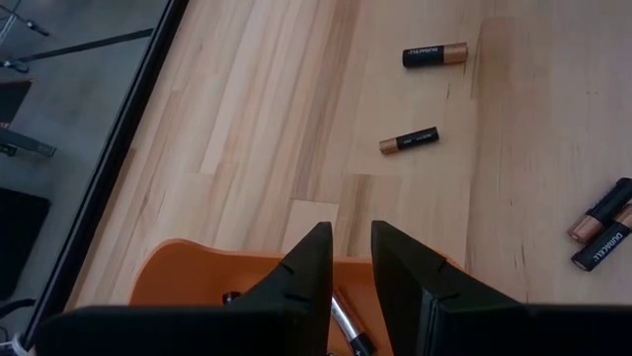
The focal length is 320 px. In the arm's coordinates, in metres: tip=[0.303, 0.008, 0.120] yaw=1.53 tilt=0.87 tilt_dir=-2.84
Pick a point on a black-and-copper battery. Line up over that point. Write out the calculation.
Black-and-copper battery: at (599, 214)
Going straight down, the gripper lands at: (401, 284)
Offset right in the picture ≈ 0.113 m
Offset up in the picture ≈ 0.029 m
Picture right, in the arm's axes = (cos(yaw), sin(yaw)) = (cos(1.53), sin(1.53)) = (0.041, 0.999)
Picture up, in the arm's axes = (-sin(yaw), cos(yaw)) = (-0.999, 0.041)
Move = offset right × picture right + offset up × picture up = 0.113 × (0.041, 0.999) + 0.029 × (-0.999, 0.041) = (-0.024, 0.114) m
New position = tip + move = (0.303, 0.008) + (-0.024, 0.114) = (0.279, 0.122) m
Length of the move = √((-0.024)² + 0.114²) = 0.116 m
Lined up before the move (within 0.02 m)? 0.116 ≥ 0.02, so no
